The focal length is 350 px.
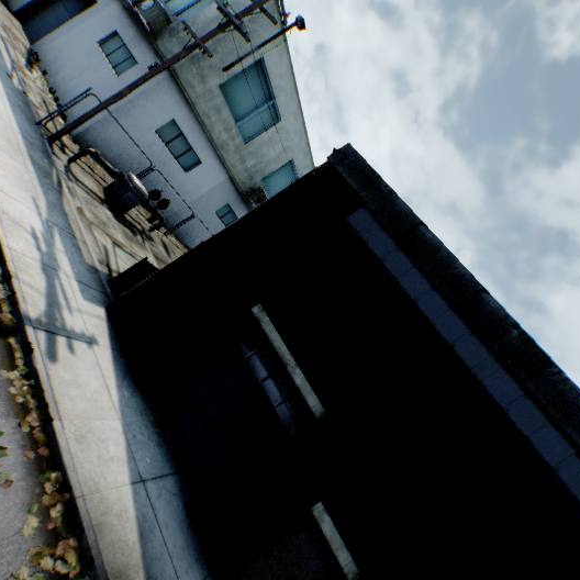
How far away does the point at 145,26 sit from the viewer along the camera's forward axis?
1606 centimetres

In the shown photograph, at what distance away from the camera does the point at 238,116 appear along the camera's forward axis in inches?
712

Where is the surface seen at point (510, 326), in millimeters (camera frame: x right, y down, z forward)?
(4090, 700, 6430)

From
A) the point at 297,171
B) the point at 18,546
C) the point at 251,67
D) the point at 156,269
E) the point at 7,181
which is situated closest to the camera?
the point at 18,546

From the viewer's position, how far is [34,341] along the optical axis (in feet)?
19.1

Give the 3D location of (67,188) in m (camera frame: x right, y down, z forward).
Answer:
(-6.89, -3.11, 11.20)

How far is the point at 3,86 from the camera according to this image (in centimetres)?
1164

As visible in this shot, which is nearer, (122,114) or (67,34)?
(122,114)

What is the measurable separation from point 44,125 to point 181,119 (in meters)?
5.63

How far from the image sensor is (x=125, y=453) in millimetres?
6067

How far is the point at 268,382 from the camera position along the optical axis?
7.59 meters

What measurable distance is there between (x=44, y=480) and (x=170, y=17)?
18299 mm

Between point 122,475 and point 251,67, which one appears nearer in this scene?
point 122,475

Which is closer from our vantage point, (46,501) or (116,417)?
(46,501)

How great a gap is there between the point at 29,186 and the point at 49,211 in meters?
0.71

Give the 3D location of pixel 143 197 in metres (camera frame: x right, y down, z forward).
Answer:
(-6.11, -3.82, 15.00)

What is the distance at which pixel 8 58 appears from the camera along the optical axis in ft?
45.3

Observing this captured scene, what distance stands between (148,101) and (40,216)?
909cm

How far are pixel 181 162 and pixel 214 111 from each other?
312cm

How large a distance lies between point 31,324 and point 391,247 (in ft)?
20.5

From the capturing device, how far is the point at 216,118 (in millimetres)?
17263

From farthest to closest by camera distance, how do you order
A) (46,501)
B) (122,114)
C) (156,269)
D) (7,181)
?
(122,114), (156,269), (7,181), (46,501)

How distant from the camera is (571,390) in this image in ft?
19.2
